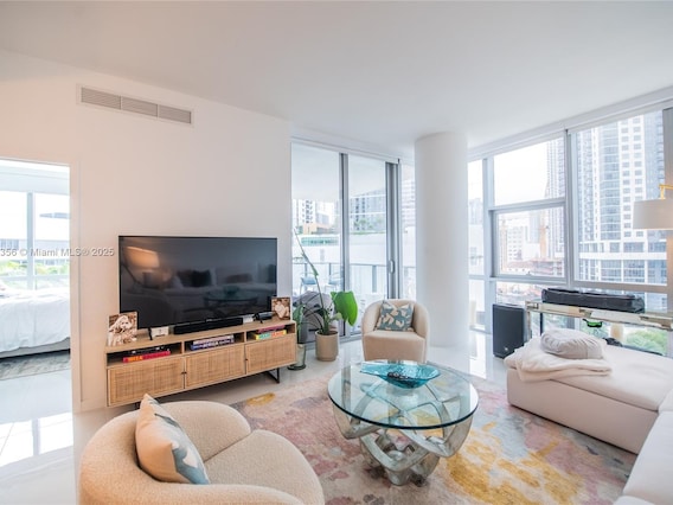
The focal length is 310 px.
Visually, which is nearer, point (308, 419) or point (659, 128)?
point (308, 419)

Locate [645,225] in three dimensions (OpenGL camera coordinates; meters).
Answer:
(2.79, 0.24, -2.71)

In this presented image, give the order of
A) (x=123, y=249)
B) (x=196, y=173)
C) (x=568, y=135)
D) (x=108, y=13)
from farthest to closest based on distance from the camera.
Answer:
(x=568, y=135)
(x=196, y=173)
(x=123, y=249)
(x=108, y=13)

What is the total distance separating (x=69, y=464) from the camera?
1979 mm

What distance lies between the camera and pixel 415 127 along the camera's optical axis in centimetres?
393

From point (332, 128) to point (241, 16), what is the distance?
78.2 inches

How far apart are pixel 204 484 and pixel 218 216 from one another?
2.63 metres

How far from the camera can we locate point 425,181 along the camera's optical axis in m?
4.24

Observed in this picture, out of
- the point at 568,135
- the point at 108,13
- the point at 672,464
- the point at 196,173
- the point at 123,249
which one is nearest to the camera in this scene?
the point at 672,464

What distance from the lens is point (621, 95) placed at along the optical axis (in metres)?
3.16

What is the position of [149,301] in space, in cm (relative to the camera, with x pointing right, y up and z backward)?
(-158, -42, -262)

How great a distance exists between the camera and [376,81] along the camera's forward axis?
2.83 meters

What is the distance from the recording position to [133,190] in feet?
9.26

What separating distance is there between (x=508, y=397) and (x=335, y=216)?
2.97m

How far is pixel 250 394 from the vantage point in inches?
113

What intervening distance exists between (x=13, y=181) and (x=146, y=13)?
4.59 m

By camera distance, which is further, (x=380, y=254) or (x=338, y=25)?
(x=380, y=254)

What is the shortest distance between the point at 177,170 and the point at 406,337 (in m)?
2.85

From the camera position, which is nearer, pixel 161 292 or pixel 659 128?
pixel 161 292

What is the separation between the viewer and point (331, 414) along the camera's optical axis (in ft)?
8.04

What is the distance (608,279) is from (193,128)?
4.89m

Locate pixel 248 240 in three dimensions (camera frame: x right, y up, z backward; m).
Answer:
(-0.90, 0.13, -3.12)

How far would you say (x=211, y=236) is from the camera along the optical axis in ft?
10.3
